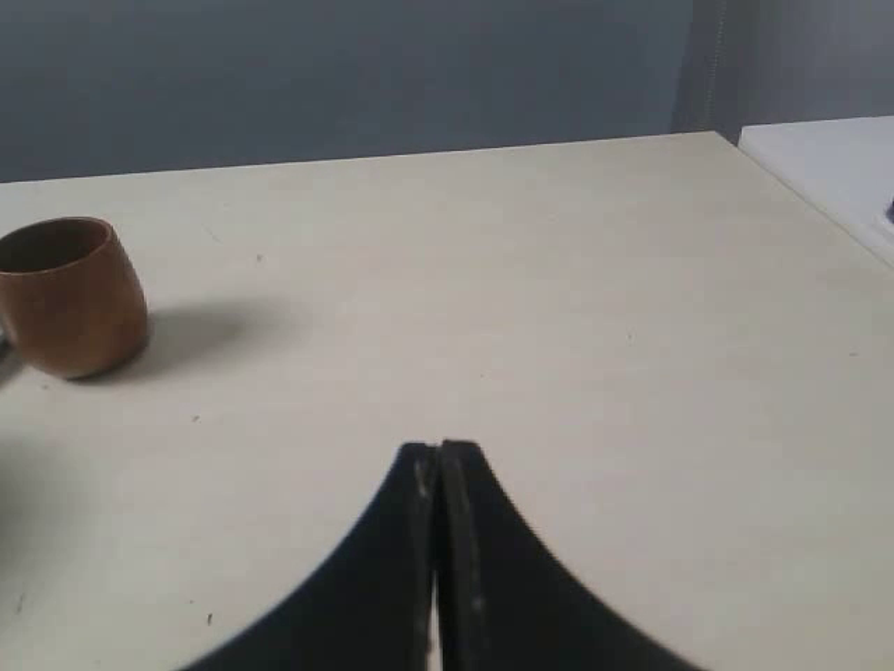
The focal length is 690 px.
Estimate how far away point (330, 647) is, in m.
0.062
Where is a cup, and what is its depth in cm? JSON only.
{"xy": [67, 298], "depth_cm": 36.5}
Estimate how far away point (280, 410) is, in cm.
38.1
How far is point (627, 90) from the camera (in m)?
0.922
